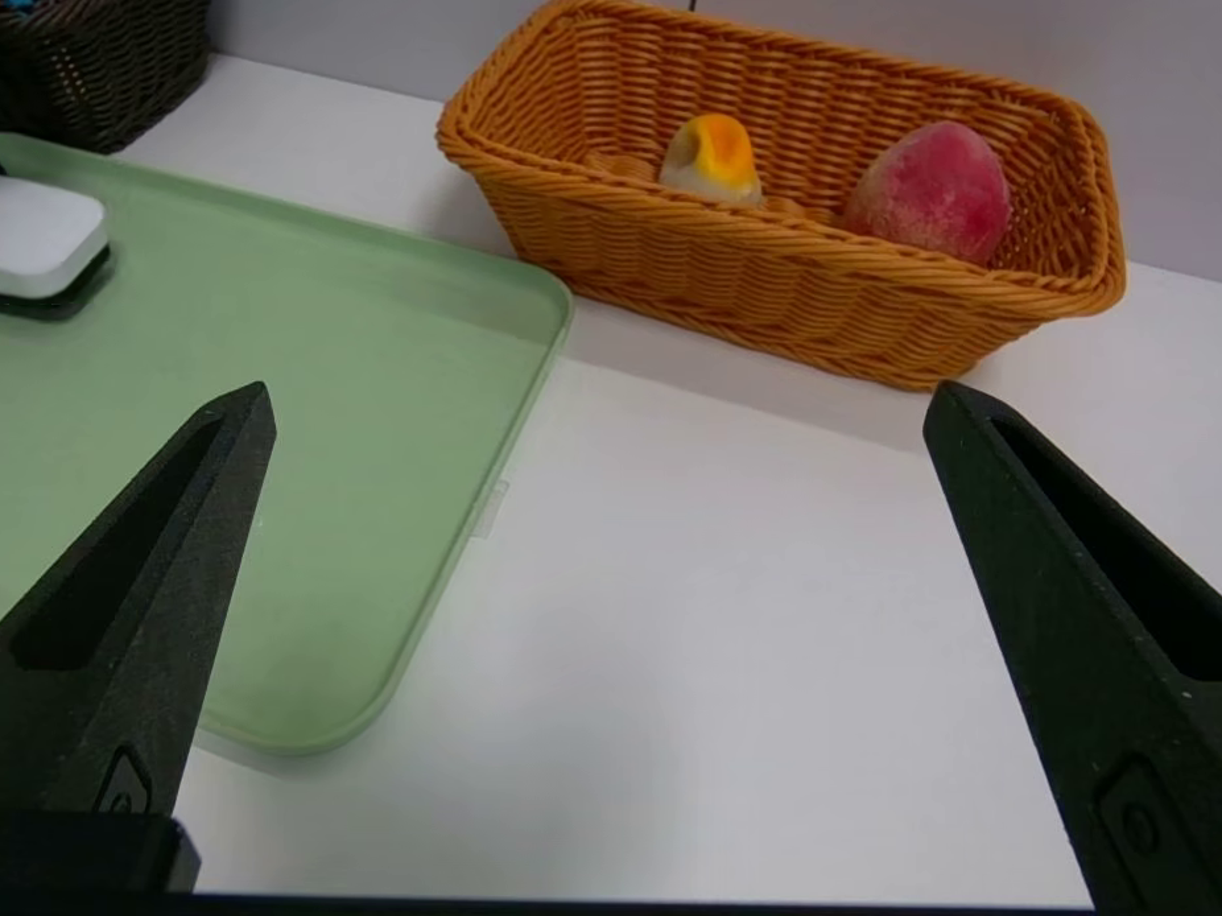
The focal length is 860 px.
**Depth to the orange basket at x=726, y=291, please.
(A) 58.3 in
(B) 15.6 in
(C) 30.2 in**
(B) 15.6 in

